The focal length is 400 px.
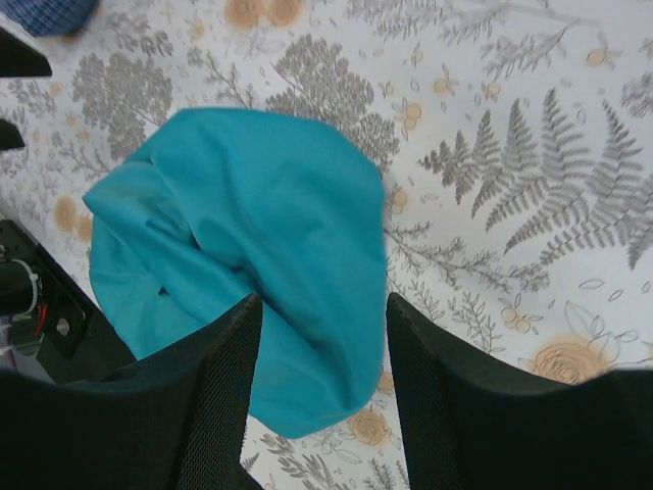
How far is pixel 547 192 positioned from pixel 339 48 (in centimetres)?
18.0

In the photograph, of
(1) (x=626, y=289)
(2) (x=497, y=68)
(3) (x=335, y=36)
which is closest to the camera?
(1) (x=626, y=289)

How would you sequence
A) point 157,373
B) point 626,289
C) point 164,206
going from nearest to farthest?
point 157,373
point 626,289
point 164,206

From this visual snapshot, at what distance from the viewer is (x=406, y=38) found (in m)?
0.277

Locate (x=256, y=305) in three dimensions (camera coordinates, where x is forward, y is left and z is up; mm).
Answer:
(134, 23, -19)

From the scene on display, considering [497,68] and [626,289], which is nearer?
[626,289]

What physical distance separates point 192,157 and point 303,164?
0.079 metres

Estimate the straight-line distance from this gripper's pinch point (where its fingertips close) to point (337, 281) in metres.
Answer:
0.139

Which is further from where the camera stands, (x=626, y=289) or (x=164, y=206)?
(x=164, y=206)

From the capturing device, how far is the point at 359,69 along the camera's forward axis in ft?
0.960

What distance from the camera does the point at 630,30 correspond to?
22.3cm

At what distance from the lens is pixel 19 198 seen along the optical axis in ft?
1.606

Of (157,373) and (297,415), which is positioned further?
(297,415)

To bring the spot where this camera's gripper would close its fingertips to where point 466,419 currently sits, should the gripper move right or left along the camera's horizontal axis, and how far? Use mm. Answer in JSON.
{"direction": "right", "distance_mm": 23}

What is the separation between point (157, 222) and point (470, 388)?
253 mm

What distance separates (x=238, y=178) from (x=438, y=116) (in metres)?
0.143

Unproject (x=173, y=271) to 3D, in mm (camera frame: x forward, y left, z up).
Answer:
(284, 109, -15)

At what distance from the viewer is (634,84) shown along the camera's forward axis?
0.730ft

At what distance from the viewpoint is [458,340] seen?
98mm

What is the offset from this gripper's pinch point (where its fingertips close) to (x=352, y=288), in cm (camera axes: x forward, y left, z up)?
(13.6, -2.0, -0.8)

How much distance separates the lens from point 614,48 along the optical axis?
22.6cm

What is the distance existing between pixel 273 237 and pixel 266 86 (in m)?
0.131

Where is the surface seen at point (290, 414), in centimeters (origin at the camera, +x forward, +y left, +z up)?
(30.1, 2.8, -12.4)

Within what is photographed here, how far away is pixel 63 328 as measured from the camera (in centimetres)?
44.8

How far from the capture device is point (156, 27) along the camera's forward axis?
0.379 metres

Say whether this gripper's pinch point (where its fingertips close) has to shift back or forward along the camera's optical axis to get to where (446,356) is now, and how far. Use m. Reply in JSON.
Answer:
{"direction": "back", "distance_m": 0.063}

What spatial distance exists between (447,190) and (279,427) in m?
0.217
